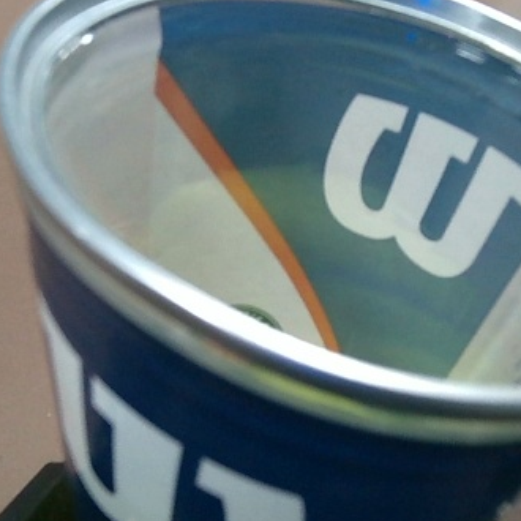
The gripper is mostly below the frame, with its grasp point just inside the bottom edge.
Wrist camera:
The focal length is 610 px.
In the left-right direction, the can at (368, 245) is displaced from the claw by 3 cm right.
